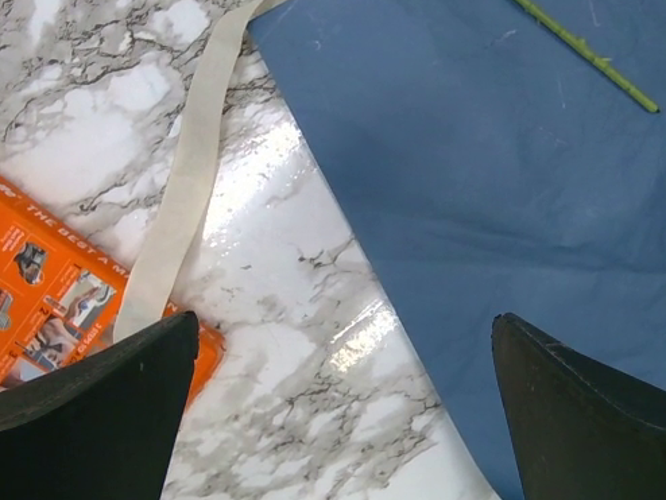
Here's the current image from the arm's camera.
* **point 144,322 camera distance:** 30 cm.
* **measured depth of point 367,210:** 31 cm.
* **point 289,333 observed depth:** 33 cm.
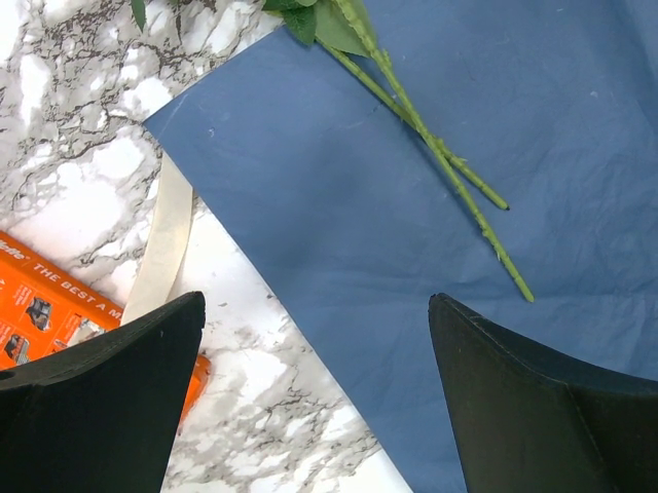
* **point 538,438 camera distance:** 7 cm.
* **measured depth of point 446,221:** 26 cm.
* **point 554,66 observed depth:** 24 cm.
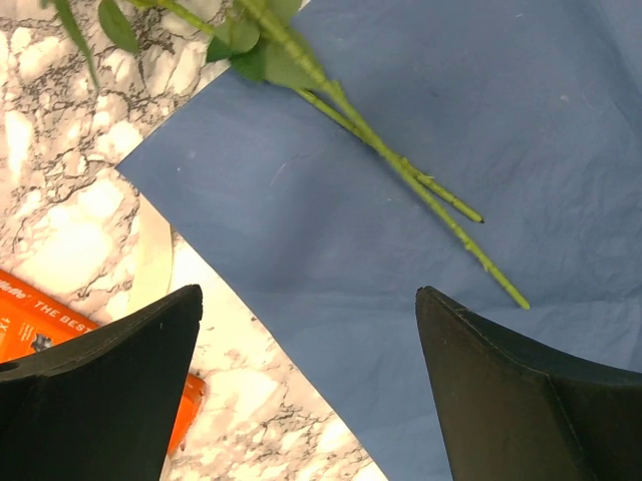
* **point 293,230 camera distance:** 26 cm.
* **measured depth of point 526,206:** 24 cm.
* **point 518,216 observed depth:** 25 cm.
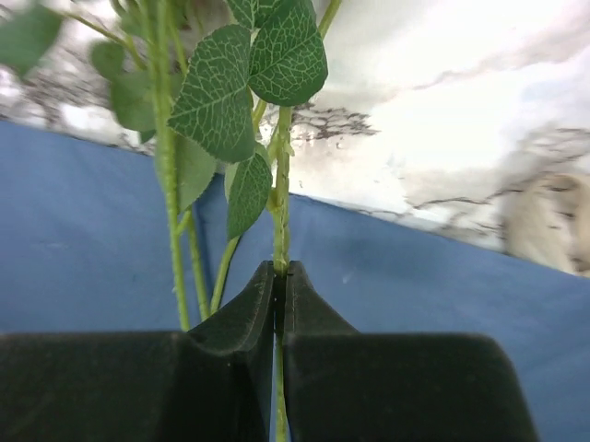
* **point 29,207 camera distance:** 23 cm.
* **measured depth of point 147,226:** 22 cm.
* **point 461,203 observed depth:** 19 cm.
